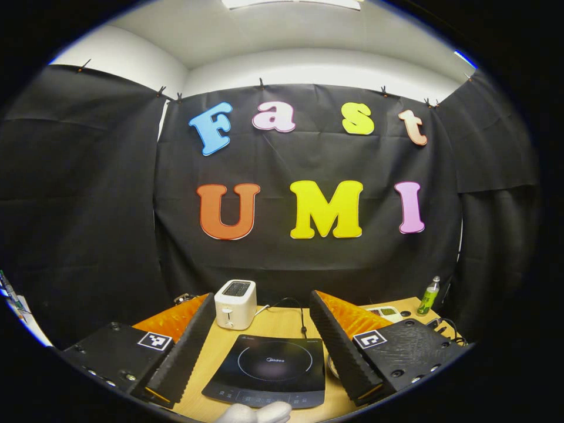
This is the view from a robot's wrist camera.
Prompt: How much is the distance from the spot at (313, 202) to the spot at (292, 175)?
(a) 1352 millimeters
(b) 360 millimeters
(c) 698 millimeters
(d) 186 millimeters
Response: (d)

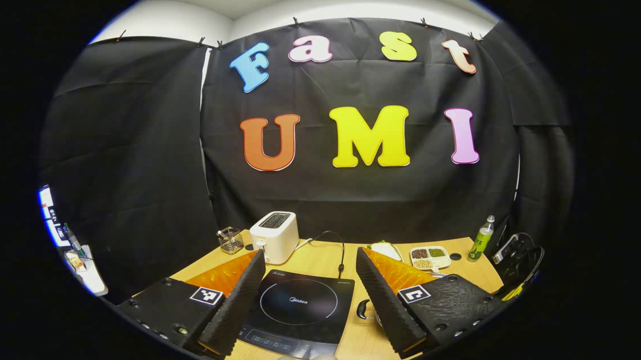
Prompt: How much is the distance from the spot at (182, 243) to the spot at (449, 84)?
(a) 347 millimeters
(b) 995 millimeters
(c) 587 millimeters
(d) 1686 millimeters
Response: (d)

